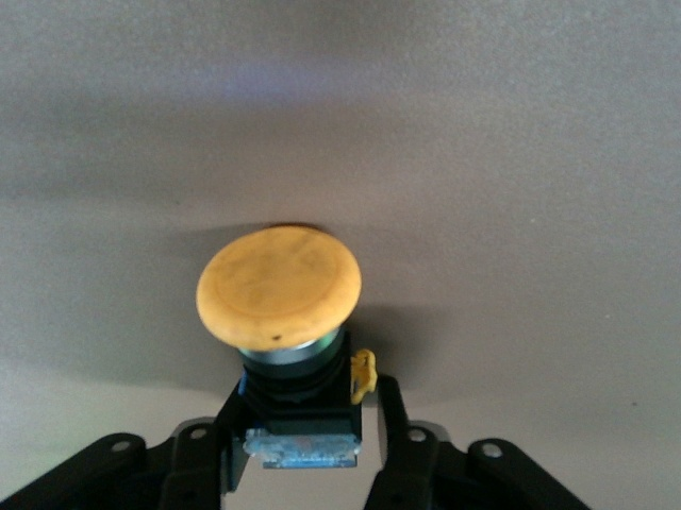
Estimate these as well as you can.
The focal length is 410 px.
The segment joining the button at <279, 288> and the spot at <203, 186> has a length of 1.3 inches.
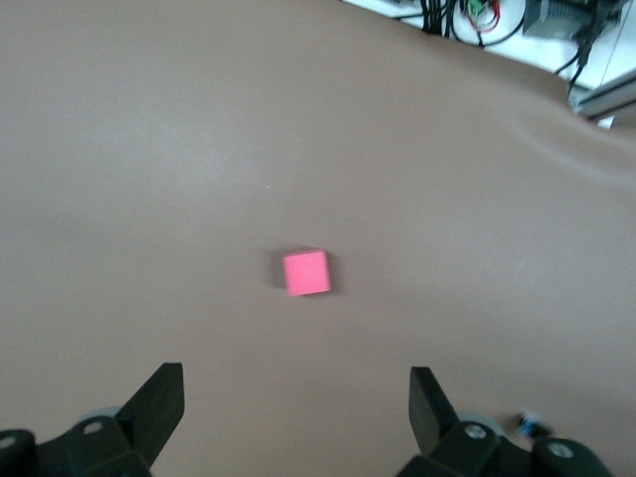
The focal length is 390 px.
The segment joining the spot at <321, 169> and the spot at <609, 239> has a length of 19.2 inches.
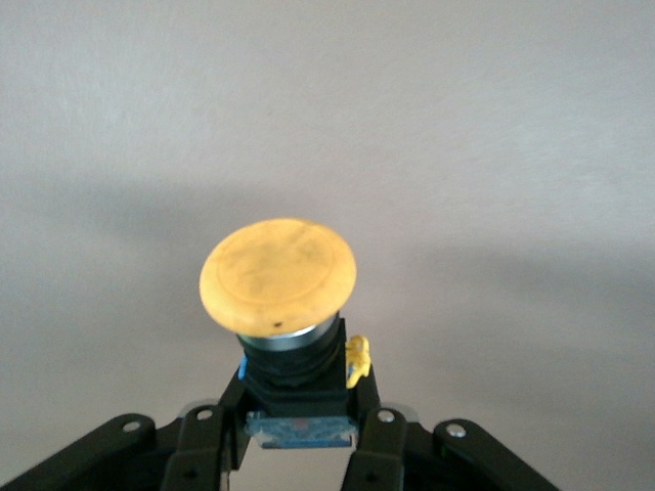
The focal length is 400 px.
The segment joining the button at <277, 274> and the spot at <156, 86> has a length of 7.9 inches.
